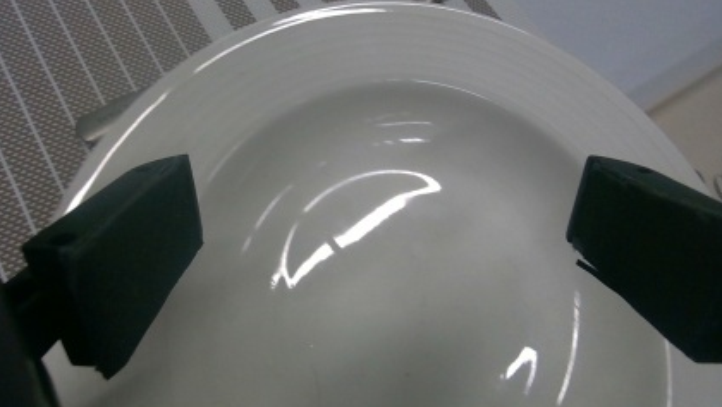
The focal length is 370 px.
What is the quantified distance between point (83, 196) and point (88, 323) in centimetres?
6.4

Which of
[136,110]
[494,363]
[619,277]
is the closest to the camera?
[619,277]

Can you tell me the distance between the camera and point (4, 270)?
0.399 ft

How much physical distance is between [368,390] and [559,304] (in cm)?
7.7

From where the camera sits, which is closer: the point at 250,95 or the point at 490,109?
the point at 250,95

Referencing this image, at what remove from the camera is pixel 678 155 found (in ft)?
0.448

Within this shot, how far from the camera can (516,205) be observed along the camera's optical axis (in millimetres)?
150

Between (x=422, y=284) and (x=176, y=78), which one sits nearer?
(x=176, y=78)

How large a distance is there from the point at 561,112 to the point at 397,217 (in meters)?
0.075

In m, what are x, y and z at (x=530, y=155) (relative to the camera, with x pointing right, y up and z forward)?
(0.067, 0.019, 0.148)

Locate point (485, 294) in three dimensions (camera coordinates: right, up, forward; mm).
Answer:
(47, -34, 139)

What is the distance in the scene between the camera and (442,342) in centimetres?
13.2

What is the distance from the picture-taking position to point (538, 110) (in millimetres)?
144

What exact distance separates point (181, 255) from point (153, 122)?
5.9 centimetres

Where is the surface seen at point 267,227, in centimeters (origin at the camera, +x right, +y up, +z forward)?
(-3.3, -0.9, 13.3)

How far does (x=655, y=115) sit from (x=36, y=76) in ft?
0.908

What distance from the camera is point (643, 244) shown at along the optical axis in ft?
0.215

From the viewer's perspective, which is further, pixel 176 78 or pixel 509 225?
pixel 509 225

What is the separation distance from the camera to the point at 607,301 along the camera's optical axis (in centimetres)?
13.3

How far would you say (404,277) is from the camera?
0.138 metres

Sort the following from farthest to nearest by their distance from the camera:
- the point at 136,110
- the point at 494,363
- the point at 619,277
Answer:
the point at 494,363, the point at 136,110, the point at 619,277

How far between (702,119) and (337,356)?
21.2 centimetres

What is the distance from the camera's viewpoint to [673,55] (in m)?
0.201
